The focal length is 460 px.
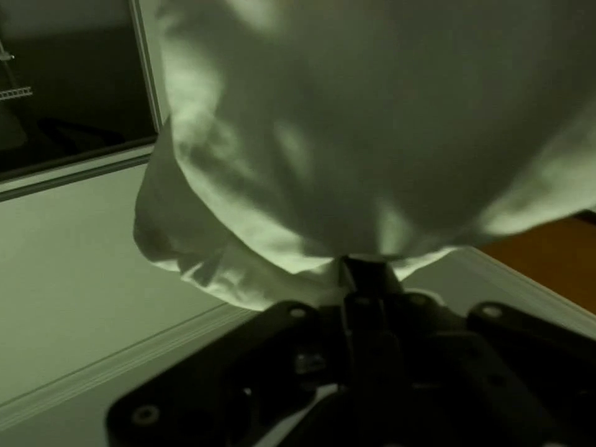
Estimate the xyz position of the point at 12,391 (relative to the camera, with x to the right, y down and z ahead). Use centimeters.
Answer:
(-73.9, 43.5, 114.5)

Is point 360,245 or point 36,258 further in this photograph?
point 36,258

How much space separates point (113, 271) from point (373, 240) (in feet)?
3.868

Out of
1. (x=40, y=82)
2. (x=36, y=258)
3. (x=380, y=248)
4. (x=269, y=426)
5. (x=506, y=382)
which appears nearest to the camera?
(x=506, y=382)

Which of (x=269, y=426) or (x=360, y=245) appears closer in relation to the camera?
(x=269, y=426)

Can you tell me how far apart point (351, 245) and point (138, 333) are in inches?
50.53

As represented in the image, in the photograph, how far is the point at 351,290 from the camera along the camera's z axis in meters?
0.136

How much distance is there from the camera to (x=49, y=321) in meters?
1.142

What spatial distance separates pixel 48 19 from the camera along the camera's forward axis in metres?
1.273

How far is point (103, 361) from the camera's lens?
1257 mm

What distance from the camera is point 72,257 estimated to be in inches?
44.42

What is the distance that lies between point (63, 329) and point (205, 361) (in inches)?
49.35

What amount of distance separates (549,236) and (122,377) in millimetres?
1262

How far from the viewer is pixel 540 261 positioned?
15.26 inches

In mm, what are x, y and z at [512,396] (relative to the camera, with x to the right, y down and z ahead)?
(38, 31, 83)

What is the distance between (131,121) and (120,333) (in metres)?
0.669

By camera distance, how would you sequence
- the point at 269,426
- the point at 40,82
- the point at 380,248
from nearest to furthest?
the point at 269,426, the point at 380,248, the point at 40,82

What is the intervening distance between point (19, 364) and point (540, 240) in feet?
4.031

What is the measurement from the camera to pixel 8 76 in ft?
4.044

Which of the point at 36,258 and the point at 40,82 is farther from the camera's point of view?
the point at 40,82

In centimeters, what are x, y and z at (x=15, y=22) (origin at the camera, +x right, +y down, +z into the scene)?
(-78.9, -56.2, 124.1)

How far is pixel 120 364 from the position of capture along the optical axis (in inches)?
50.91

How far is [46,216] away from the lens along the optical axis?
107.1cm
